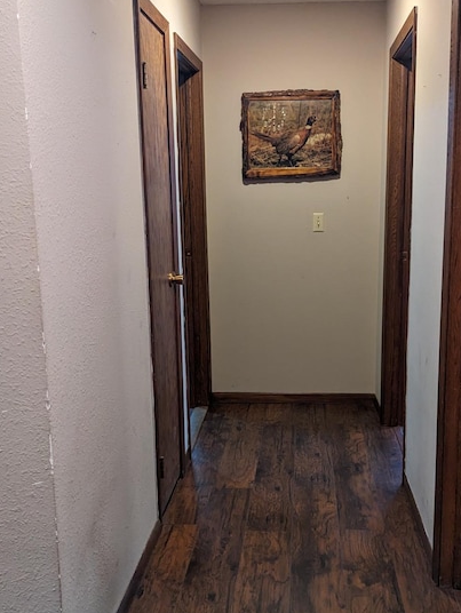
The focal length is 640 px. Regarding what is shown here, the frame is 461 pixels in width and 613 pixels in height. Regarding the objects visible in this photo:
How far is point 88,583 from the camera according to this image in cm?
172

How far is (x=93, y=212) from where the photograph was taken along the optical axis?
178 cm

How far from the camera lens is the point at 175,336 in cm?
294

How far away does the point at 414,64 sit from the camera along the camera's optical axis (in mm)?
2619

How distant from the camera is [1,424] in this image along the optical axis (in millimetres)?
1477

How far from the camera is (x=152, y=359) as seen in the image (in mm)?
2434

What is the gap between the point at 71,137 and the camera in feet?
5.34

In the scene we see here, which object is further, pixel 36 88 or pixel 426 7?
pixel 426 7

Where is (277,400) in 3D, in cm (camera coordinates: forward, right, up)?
(404, 30, -60)

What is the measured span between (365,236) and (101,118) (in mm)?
2265

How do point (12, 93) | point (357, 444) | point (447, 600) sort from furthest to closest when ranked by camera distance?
point (357, 444)
point (447, 600)
point (12, 93)

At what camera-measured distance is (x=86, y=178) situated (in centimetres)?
173

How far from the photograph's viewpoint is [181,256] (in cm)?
309

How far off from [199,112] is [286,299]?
1202 mm

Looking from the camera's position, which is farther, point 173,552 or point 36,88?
point 173,552

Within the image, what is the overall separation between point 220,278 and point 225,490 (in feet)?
4.77

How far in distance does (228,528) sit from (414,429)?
87cm

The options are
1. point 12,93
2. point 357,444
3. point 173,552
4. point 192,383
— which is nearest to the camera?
point 12,93

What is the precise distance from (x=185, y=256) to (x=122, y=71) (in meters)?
1.77

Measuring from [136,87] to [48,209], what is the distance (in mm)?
955

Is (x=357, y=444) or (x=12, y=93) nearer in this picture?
(x=12, y=93)

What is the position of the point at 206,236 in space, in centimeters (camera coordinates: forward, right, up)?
(387, -14, 42)

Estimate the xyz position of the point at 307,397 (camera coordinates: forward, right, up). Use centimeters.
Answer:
(402, 49, -58)
